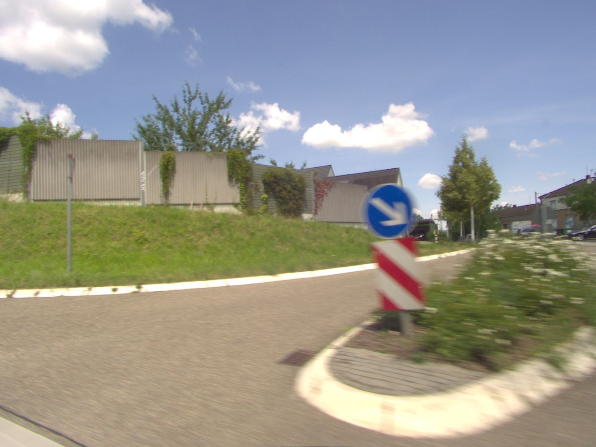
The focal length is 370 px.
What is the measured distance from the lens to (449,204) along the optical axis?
2877cm

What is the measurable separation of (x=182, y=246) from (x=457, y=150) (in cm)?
2253

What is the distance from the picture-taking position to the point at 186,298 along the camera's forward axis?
790cm

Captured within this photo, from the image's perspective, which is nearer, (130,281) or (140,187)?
(130,281)

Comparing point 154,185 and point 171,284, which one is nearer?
point 171,284

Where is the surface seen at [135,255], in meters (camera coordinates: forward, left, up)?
(13.42, 5.86, -1.12)

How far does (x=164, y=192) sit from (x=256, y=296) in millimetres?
12890

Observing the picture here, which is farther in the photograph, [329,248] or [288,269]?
[329,248]

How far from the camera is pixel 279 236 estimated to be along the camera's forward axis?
17994 millimetres

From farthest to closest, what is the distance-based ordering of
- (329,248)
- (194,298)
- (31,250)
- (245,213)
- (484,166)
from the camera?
1. (484,166)
2. (245,213)
3. (329,248)
4. (31,250)
5. (194,298)

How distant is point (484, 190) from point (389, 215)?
2805cm

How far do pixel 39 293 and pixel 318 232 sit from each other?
13.5 meters

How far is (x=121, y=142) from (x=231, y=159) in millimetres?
5526

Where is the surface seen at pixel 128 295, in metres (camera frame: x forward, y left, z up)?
(8.31, 3.78, -1.54)

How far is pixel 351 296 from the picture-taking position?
7846 mm

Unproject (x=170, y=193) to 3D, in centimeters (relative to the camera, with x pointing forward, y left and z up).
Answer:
(1927, 659, 149)

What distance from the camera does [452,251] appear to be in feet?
62.0

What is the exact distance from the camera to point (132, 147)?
19101 millimetres

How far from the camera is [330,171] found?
5096 centimetres

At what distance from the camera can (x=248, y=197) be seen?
2000cm

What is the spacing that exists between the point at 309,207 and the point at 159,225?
372 inches

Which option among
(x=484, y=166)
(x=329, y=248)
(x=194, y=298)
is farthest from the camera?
(x=484, y=166)

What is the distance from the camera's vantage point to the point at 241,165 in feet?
65.3
